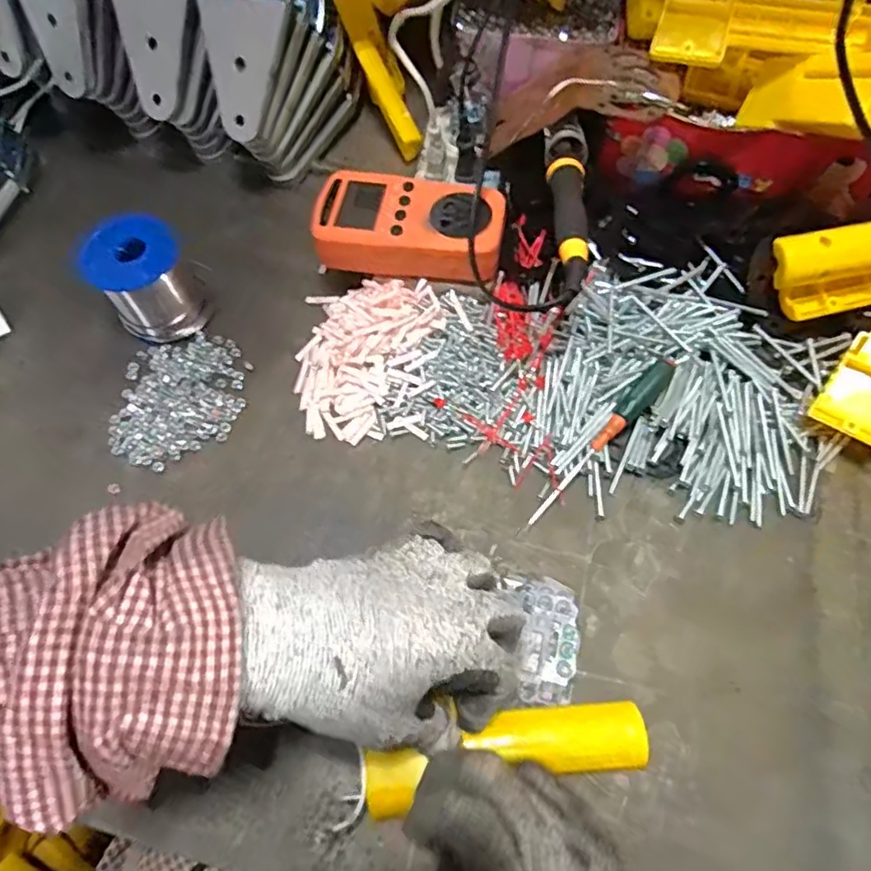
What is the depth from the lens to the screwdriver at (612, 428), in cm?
38.3
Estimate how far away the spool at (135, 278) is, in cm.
42.7
